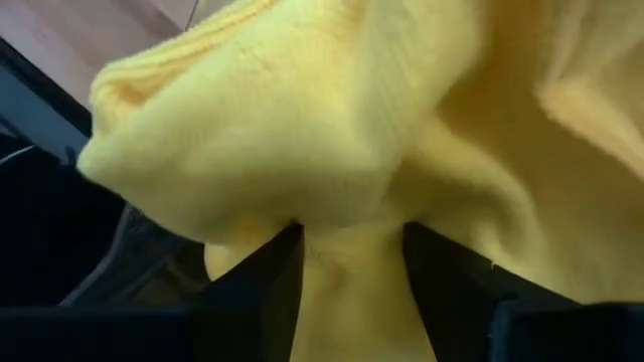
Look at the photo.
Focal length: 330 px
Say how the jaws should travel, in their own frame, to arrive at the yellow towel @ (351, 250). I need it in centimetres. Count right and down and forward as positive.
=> -0.3, 0.3, -0.4
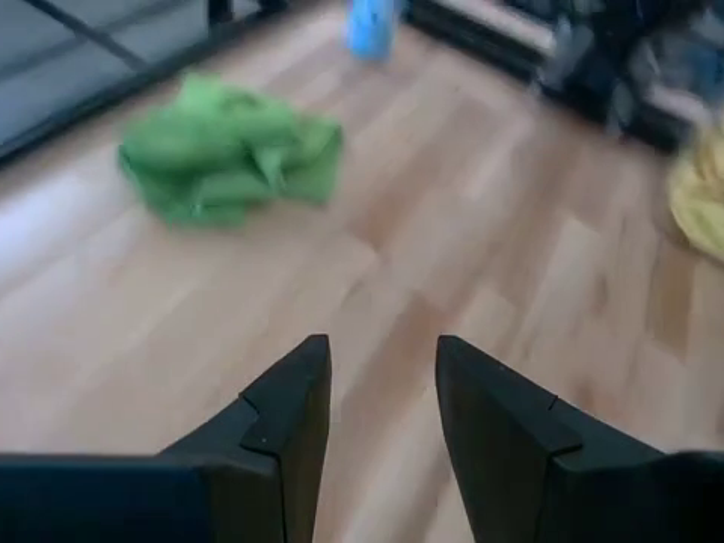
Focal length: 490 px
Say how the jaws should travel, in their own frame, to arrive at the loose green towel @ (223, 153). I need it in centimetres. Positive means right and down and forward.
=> -10.8, -1.4, 30.5
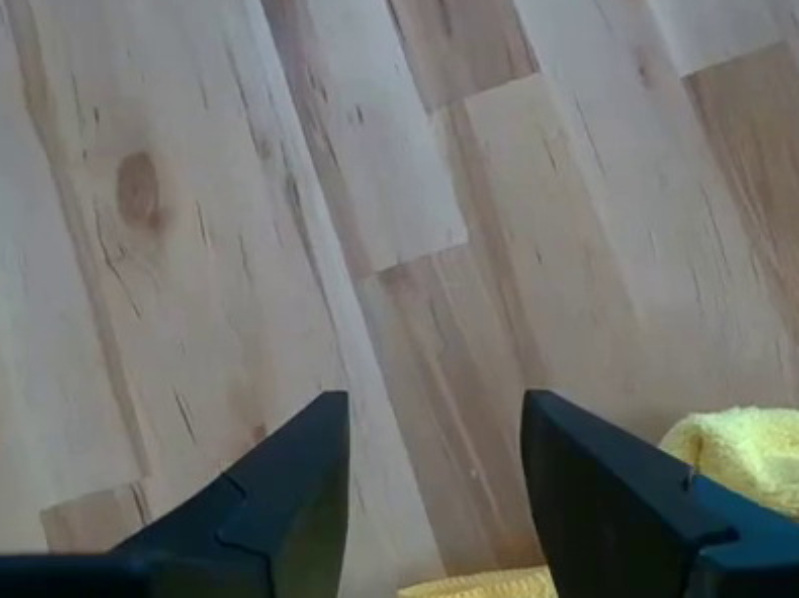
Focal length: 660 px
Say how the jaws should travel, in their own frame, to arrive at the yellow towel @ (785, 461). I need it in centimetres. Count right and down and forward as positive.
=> 10.4, 5.1, 6.2
